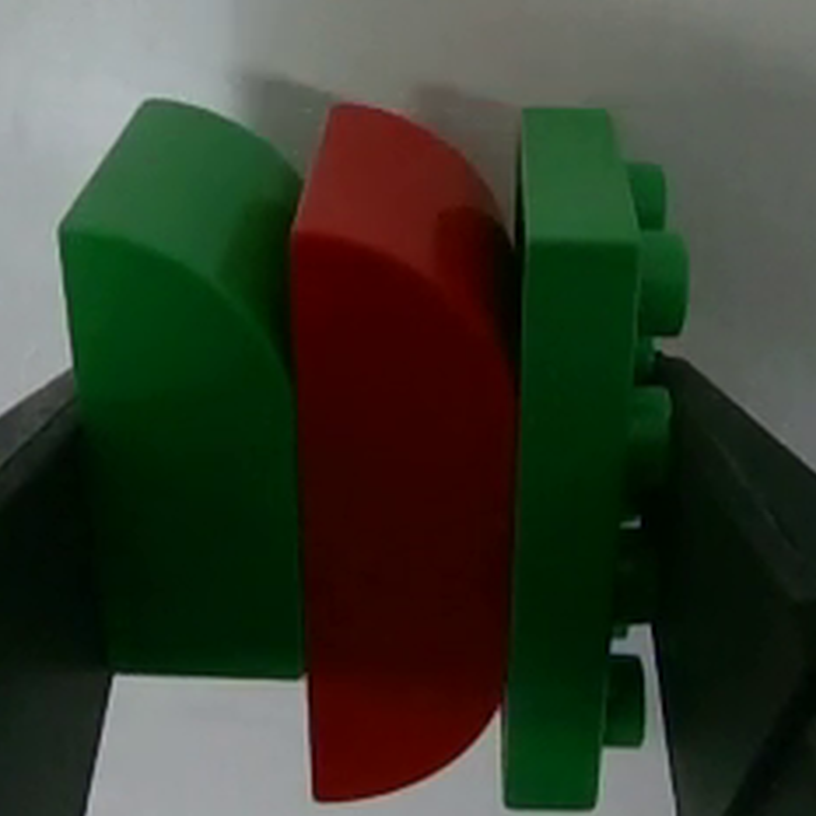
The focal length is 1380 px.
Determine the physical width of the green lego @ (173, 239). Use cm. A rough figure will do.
My estimate is 2 cm.
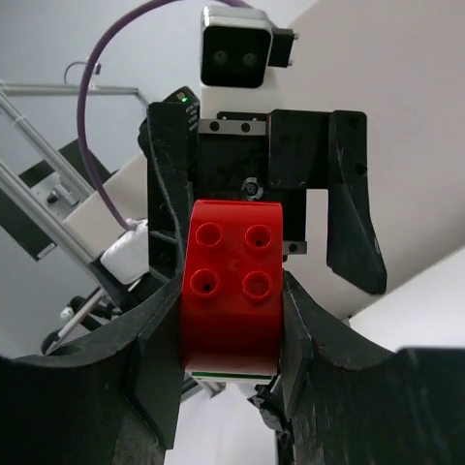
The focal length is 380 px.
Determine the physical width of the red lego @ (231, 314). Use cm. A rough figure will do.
My estimate is 3 cm.
